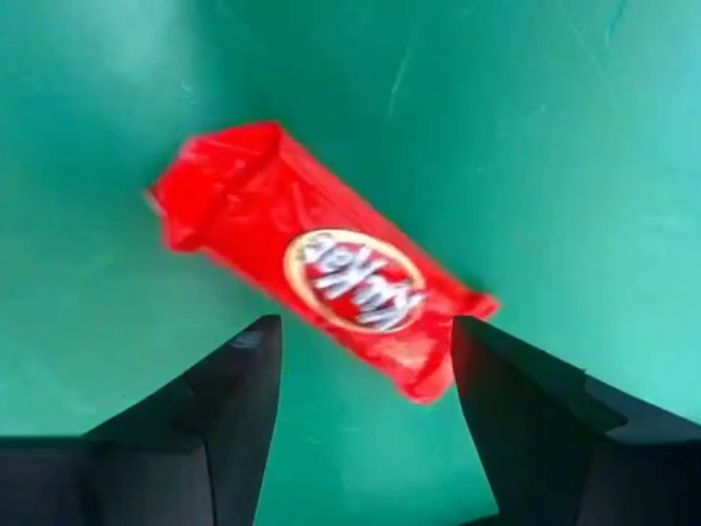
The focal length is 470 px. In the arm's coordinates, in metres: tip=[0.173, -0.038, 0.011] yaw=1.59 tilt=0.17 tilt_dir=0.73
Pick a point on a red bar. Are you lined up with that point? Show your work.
Red bar: at (323, 260)
Where the gripper would land: (366, 298)
Gap right in the image ≈ -0.012 m
Gap up in the image ≈ 0.012 m
Image right, in the arm's axes = (cos(yaw), sin(yaw)) = (cos(1.59), sin(1.59)) = (-0.019, 1.000)
Image up, in the arm's axes = (-sin(yaw), cos(yaw)) = (-1.000, -0.019)
Move = gap right × image right + gap up × image up = -0.012 × (-0.019, 1.000) + 0.012 × (-1.000, -0.019) = (-0.012, -0.012) m
Target = tip + move = (0.173, -0.038) + (-0.012, -0.012) = (0.161, -0.050) m
Distance to move = √((-0.012)² + (-0.012)²) = 0.017 m
Lined up (within 0.02 m)? 0.017 < 0.02, so yes
